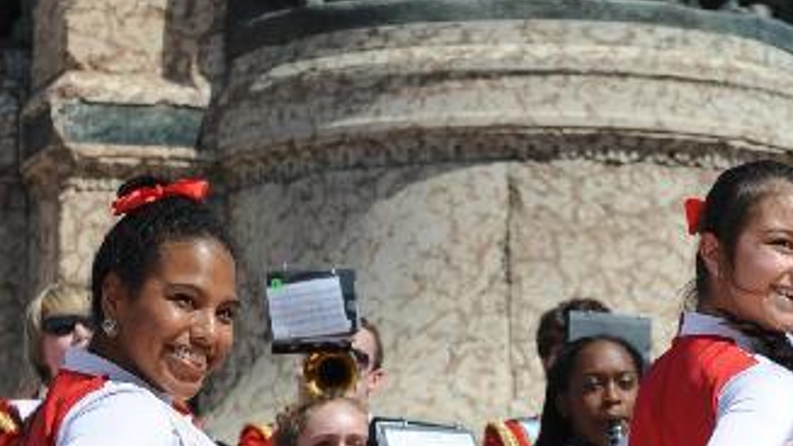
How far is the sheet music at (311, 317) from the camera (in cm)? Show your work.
Edges: (266, 312), (357, 312)
Real span: about 19.3 cm
Apparent span = 357 - 266 = 91 px
Focal length: about 3340 px
Distance from the camera = focal length * real span / apparent span = 3340 * 19.3 / 91 = 708.4 cm
